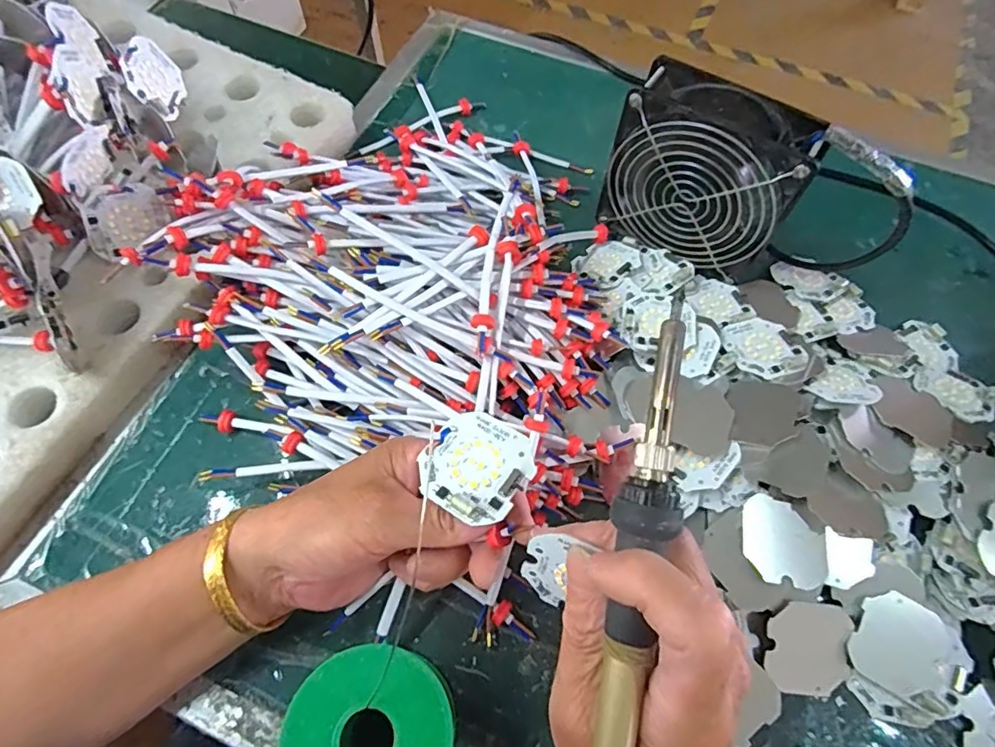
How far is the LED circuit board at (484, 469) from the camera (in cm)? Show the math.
Opposite edges: (510, 423), (447, 512)
Real span ~ 4.7 cm
Span in the image = sqrt((510 - 447)**2 + (512 - 423)**2) = 109 px
Focal length ~ 550 px
Distance = focal length * real span / span in the image = 550 * 4.7 / 109 = 23.7 cm
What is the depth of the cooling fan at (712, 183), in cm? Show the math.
Opposite edges: (621, 113), (806, 189)
Real span ~ 13.7 cm
Span in the image = sqrt((806 - 621)**2 + (189 - 113)**2) = 200 px
Distance = focal length * real span / span in the image = 550 * 13.7 / 200 = 37.7 cm
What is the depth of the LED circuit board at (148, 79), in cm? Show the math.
Opposite edges: (120, 53), (179, 113)
Real span ~ 6.1 cm
Span in the image = sqrt((179 - 120)**2 + (113 - 53)**2) = 84 px
Distance = focal length * real span / span in the image = 550 * 6.1 / 84 = 39.9 cm
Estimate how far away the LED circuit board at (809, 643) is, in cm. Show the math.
Opposite edges: (809, 602), (809, 696)
Real span ~ 5.0 cm
Span in the image = 696 - 602 = 94 px
Distance = focal length * real span / span in the image = 550 * 5.0 / 94 = 29.3 cm
